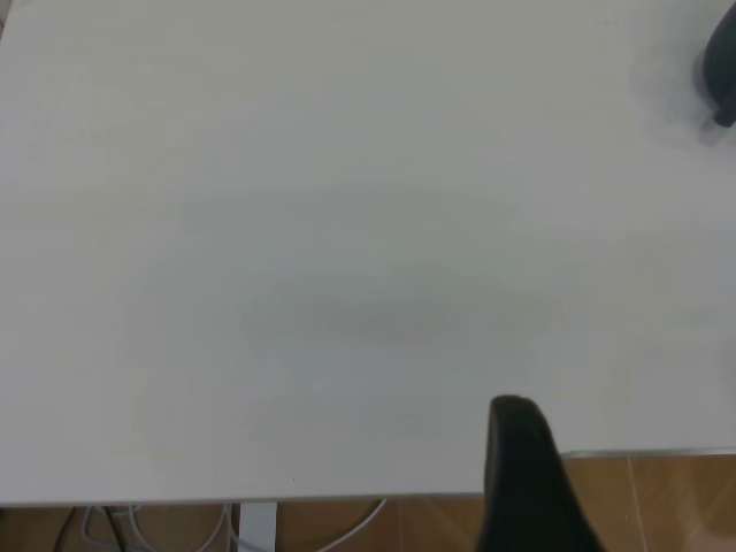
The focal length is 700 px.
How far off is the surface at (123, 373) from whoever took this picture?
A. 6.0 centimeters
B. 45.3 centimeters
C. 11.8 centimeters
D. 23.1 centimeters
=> B. 45.3 centimeters
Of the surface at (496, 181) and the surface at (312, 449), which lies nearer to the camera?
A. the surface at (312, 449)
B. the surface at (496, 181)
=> A. the surface at (312, 449)
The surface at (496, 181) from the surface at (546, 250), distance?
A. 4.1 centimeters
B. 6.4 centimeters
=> B. 6.4 centimeters
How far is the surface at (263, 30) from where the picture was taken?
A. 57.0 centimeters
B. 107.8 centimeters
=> A. 57.0 centimeters
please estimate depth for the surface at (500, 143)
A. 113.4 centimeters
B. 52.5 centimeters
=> B. 52.5 centimeters
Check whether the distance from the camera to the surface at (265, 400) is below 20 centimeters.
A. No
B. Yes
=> A. No
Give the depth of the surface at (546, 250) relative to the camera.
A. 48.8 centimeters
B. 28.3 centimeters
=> A. 48.8 centimeters
